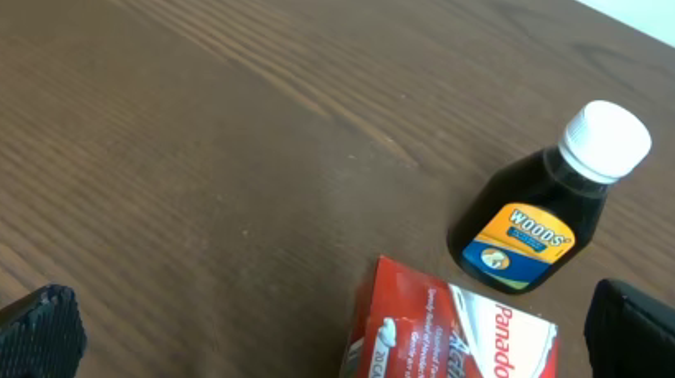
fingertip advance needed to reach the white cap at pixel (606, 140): 0.118 meters
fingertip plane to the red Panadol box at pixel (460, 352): 0.082 meters
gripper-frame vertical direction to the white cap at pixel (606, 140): down
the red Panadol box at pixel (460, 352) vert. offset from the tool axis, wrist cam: 0.106 meters down
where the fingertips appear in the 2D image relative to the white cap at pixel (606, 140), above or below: below
